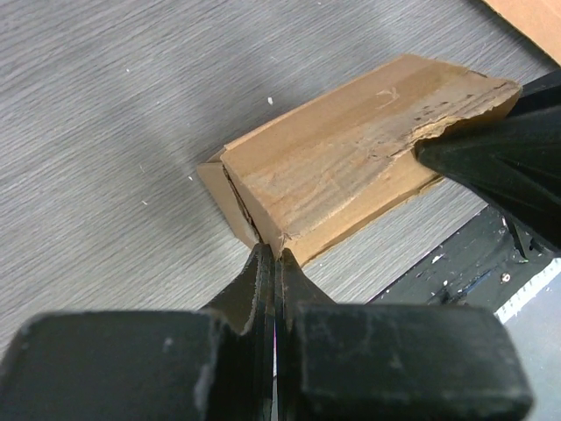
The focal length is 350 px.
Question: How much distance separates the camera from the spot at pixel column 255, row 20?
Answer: approx. 24.0cm

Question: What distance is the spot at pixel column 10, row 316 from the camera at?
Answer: approx. 21.4cm

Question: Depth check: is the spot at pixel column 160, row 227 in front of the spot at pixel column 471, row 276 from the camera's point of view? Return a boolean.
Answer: true

